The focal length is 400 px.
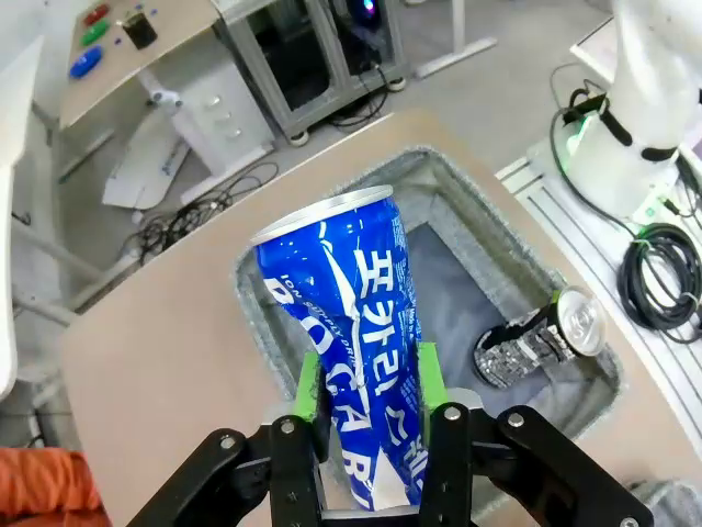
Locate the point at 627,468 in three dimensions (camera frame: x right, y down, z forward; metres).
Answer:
(0.260, 0.187, 0.277)

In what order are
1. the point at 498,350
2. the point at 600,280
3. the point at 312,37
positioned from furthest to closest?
the point at 312,37, the point at 600,280, the point at 498,350

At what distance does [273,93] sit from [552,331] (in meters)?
1.368

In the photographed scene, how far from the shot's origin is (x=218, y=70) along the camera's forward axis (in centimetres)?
124.7

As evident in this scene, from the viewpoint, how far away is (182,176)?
5.489 feet

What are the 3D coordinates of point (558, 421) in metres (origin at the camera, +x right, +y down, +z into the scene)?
(0.180, 0.131, 0.297)

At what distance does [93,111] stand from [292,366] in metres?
2.658

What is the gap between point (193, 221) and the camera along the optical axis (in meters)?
1.563

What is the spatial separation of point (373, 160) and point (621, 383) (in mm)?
348

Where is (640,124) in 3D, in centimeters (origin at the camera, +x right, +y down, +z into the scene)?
(32.3, -16.4, 34.1)

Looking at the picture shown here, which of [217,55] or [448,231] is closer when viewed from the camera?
[448,231]

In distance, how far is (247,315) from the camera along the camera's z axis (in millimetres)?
315

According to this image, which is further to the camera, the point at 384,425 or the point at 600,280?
the point at 600,280

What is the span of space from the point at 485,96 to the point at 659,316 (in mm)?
1401

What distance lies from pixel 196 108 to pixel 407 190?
1234mm

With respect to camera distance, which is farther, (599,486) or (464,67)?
(464,67)

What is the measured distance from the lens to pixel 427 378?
0.126 m

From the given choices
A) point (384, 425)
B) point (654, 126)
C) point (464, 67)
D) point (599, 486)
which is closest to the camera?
point (599, 486)

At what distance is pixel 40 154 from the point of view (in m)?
1.831

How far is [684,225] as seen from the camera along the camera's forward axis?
1.501 ft

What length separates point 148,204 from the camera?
159.7cm

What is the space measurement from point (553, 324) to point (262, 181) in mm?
1490

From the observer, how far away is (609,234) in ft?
1.619
